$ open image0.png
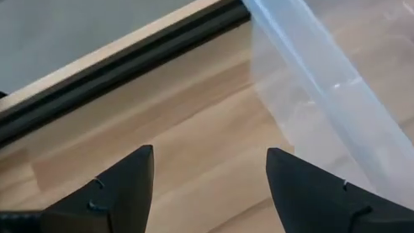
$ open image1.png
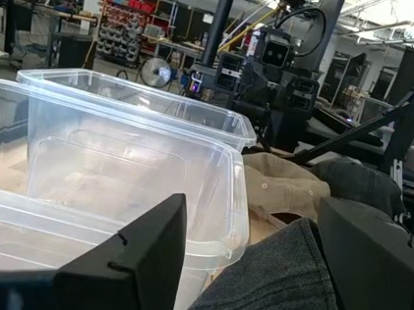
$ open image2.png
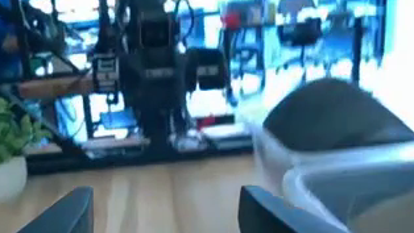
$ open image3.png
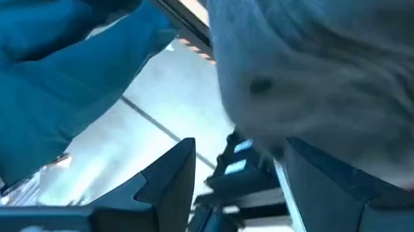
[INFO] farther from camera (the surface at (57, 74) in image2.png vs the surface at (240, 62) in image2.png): the surface at (240, 62) in image2.png
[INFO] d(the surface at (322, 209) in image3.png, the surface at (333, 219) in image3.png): 0.006 metres
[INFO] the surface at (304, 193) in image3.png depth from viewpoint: 0.086 metres
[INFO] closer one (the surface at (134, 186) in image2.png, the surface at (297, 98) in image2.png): the surface at (297, 98) in image2.png
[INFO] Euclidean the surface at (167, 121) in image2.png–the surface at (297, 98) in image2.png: 0.344 metres
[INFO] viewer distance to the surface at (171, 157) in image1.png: 0.357 metres
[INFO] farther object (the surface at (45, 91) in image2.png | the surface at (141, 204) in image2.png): the surface at (45, 91) in image2.png
